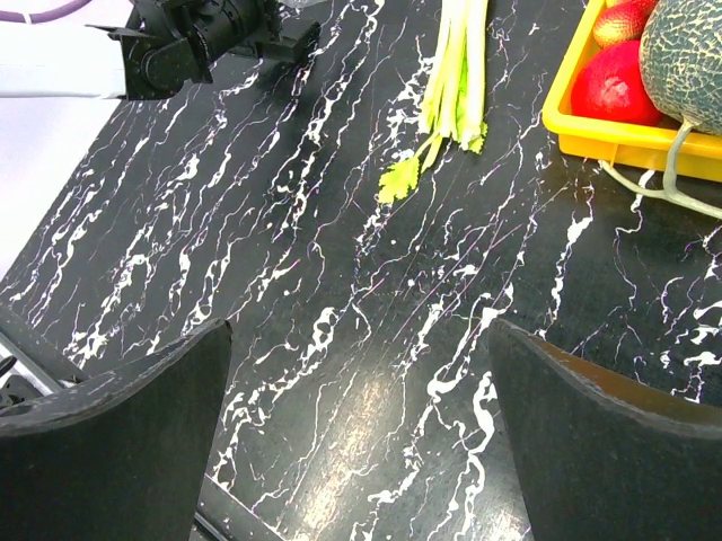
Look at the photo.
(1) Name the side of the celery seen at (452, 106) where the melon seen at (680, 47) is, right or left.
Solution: Right
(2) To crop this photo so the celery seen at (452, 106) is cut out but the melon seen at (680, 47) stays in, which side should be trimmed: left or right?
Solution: Left
